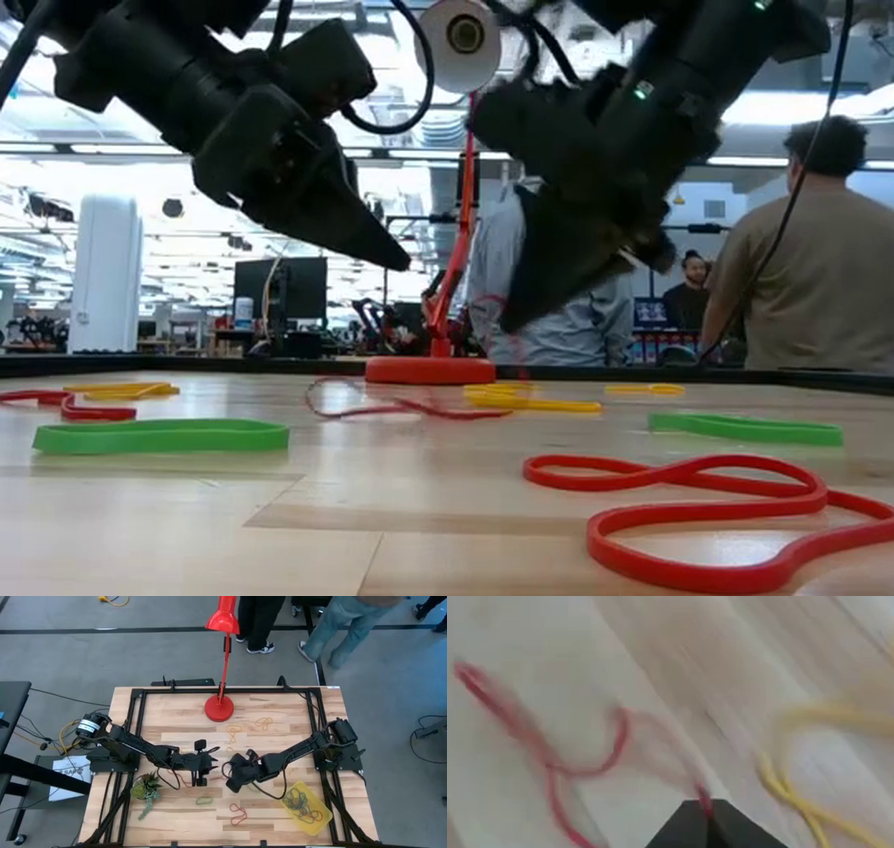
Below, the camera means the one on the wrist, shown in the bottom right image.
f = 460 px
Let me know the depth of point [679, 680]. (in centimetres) 17.4 centimetres
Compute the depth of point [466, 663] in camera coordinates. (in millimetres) 183 millimetres
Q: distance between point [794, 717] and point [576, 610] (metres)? 0.095 metres
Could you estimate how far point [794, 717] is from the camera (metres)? 0.166 metres
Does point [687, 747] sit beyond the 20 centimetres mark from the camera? nope
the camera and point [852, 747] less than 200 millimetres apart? yep
